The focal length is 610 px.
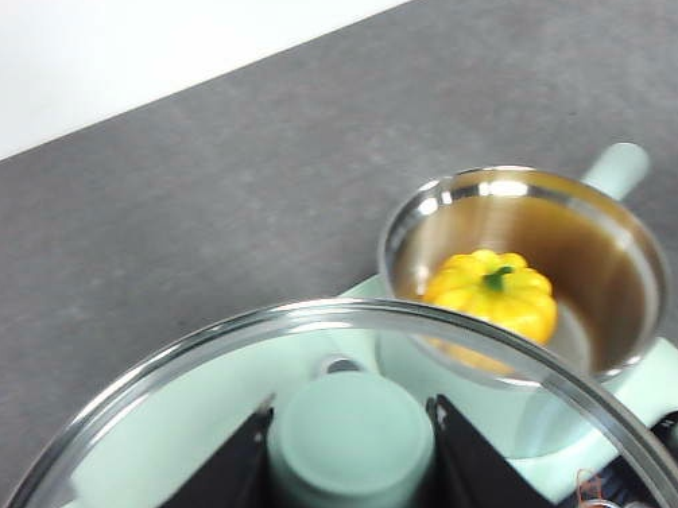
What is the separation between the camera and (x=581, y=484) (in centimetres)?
13.9

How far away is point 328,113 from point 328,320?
50.7cm

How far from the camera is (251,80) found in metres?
0.699

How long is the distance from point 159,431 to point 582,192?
0.295 m

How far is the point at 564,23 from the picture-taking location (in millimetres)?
755

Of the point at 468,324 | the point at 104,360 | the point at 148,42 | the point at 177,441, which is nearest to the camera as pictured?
the point at 177,441

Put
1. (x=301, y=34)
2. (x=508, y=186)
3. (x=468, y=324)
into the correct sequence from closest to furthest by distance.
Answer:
(x=468, y=324) → (x=508, y=186) → (x=301, y=34)

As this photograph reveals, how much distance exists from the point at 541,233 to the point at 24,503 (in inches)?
12.85

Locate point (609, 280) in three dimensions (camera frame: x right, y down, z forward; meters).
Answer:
(0.161, 0.016, 0.361)

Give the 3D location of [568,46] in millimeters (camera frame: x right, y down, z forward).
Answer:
(268, -243, 722)

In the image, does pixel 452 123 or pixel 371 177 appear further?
pixel 452 123

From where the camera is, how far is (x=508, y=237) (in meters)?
0.392

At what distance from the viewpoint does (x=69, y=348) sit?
1.557ft

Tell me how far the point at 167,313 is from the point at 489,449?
429 mm

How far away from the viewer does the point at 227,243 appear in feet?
1.771

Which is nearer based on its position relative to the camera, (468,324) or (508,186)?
(468,324)

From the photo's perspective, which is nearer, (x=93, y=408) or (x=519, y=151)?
(x=93, y=408)

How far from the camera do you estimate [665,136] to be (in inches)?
24.20

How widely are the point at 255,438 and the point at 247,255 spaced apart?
43.4 cm

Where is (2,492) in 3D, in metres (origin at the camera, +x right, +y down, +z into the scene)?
(-0.221, 0.157, 0.403)

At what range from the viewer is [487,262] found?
373 millimetres

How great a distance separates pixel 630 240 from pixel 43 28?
0.526 meters

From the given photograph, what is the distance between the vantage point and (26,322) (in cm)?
49.2
